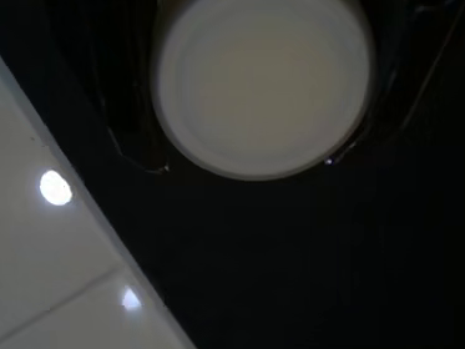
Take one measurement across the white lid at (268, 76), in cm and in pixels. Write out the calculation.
Actual size ≈ 3.1 cm
Endpoints: (157, 76), (370, 76)
Apparent size = 370 - 157 = 213 px
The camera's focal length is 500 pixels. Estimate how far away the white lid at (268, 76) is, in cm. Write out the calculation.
Distance = focal length * actual size / apparent size = 500 * 3.1 / 213 = 7.3 cm
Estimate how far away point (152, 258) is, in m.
0.81
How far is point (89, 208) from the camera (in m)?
0.80
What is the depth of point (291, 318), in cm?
81.9
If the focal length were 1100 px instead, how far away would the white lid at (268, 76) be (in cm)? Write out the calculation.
Distance = focal length * actual size / apparent size = 1100 * 3.1 / 213 = 16.0 cm
